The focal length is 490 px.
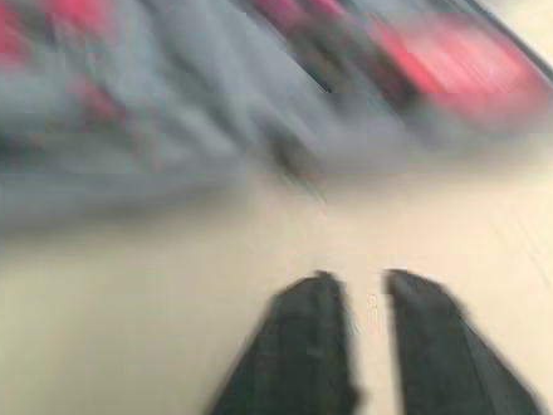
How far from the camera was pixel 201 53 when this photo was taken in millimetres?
192

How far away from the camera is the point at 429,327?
0.071 m

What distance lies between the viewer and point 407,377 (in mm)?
67

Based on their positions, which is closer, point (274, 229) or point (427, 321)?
point (427, 321)

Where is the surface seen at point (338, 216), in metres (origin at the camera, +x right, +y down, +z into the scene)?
(0.020, 0.003, 0.158)

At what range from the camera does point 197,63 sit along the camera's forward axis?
0.619ft

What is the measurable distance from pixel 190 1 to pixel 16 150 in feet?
0.329

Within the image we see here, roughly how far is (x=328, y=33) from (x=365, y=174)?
0.248ft

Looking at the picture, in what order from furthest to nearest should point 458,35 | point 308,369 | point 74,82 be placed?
point 458,35 → point 74,82 → point 308,369

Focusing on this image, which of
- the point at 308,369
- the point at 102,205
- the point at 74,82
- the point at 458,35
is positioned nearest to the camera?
the point at 308,369

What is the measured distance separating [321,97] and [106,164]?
0.081m

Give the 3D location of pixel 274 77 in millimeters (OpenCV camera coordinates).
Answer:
(0, -49, 190)

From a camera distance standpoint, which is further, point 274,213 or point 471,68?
point 471,68

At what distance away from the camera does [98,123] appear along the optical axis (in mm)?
161

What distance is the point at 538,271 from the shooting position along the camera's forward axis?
15.2 centimetres

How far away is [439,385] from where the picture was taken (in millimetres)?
62

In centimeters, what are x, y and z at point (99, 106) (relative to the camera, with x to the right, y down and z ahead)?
(-5.6, -3.2, 16.6)

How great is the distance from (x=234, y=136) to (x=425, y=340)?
0.110 meters

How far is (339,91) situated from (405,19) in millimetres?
76

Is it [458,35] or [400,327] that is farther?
[458,35]

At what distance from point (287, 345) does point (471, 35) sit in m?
0.192

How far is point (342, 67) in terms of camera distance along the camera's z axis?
19.5 centimetres

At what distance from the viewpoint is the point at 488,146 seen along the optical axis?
19.2cm
